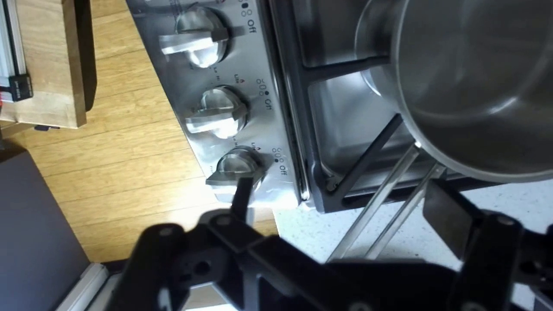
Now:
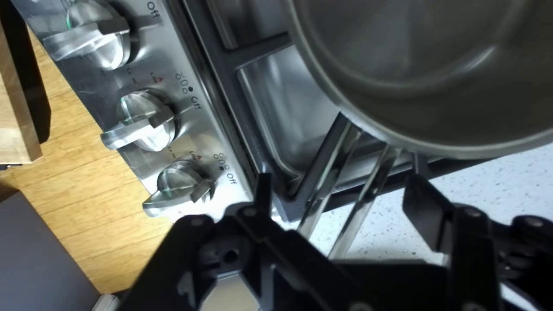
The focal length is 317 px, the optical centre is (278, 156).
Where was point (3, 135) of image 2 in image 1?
[56, 100]
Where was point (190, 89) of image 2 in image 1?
[266, 92]
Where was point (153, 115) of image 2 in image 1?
[233, 109]
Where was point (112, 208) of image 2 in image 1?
[115, 180]
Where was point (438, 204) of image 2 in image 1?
[467, 211]
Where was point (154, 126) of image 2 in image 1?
[234, 119]
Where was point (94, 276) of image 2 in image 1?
[87, 243]
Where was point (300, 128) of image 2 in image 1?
[340, 136]
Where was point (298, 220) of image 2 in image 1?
[333, 212]
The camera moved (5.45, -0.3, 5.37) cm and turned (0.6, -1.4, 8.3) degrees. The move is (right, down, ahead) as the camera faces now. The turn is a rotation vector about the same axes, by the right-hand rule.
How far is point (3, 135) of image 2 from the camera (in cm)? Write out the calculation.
In image 1: (56, 100)
Lens distortion: small
Corrected for the turn = (56, 100) rotated by (-0.6, 1.4, -8.3) degrees = (62, 136)
Parallax in x = 62 - 3 = 59 px
Pixels from centre = 62 - 278 = -216 px
Depth = (focal length * move right - pixels from centre * move ahead) / parallax = (317 * 5.45 - (-216) * 5.37) / 59 = (1727.65 - (-1159.92)) / 59 = 2887.57 / 59 = 48.9 cm
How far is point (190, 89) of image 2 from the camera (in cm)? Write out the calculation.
In image 1: (266, 92)
Lens distortion: small
Corrected for the turn = (266, 92) rotated by (-0.6, 1.4, -8.3) degrees = (265, 97)
Parallax in x = 265 - 190 = 75 px
Pixels from centre = 265 - 278 = -13 px
Depth = (focal length * move right - pixels from centre * move ahead) / parallax = (317 * 5.45 - (-13) * 5.37) / 75 = (1727.65 - (-69.81)) / 75 = 1797.46 / 75 = 24.0 cm
